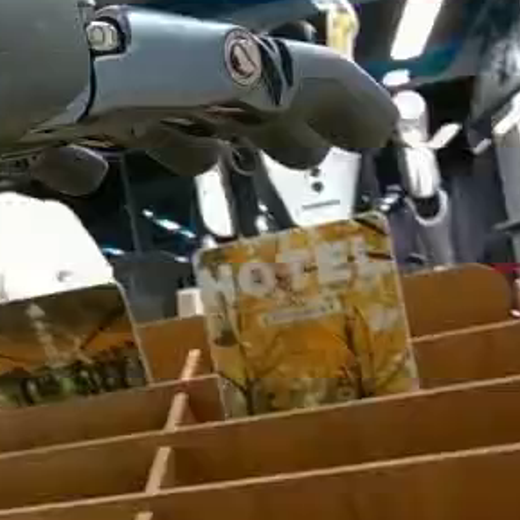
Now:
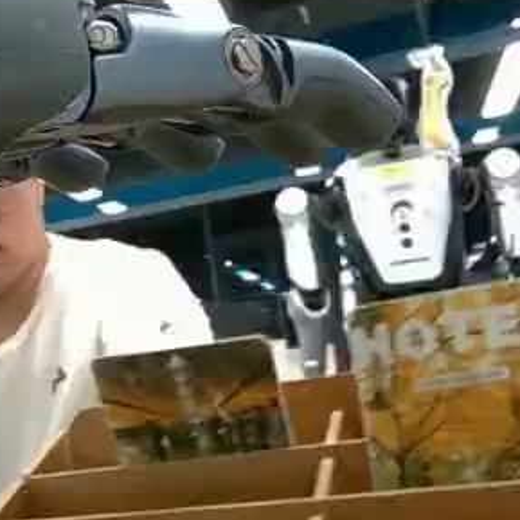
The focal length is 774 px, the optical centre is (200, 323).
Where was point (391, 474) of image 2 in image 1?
[239, 404]
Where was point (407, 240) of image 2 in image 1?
[317, 184]
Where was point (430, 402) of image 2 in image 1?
[272, 336]
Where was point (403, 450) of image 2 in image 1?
[250, 382]
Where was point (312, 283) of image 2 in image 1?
[227, 230]
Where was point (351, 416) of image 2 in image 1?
[205, 353]
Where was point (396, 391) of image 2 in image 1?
[241, 327]
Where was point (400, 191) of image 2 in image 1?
hidden
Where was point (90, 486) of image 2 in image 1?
out of view
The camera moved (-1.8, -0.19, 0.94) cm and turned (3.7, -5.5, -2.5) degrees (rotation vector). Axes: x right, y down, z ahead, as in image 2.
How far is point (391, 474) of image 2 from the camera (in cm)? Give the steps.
Same point in image 1: (239, 404)
Lens distortion: small
With the camera's turn undone = (239, 404) rotated by (-3.7, 5.5, 2.5) degrees = (310, 459)
Parallax in x = 310 - 391 = -81 px
Pixels from centre = 310 - 200 = 110 px
Depth = (focal length * move right - pixels from centre * move ahead) / parallax = (774 * (-1.8) - 110 * 0.94) / (-81) = (-1393.2 - 103.4) / (-81) = -1496.6 / (-81) = 18.5 cm
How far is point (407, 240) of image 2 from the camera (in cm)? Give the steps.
Same point in image 1: (317, 184)
Lens distortion: small
With the camera's turn undone = (317, 184) rotated by (-3.7, 5.5, 2.5) degrees = (398, 240)
Parallax in x = 398 - 407 = -9 px, too small to triangulate
Depth by eye: about 170.2 cm
